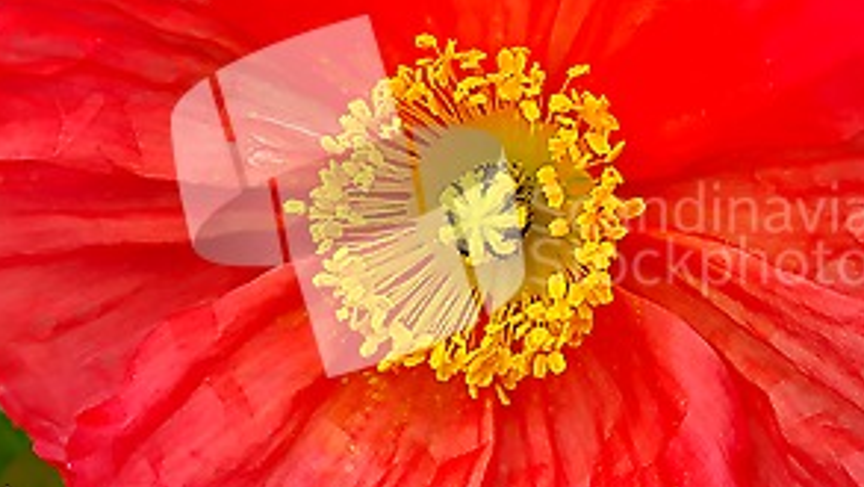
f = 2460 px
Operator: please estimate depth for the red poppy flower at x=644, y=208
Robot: around 17.4 cm
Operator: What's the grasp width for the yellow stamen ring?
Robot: around 2.4 cm
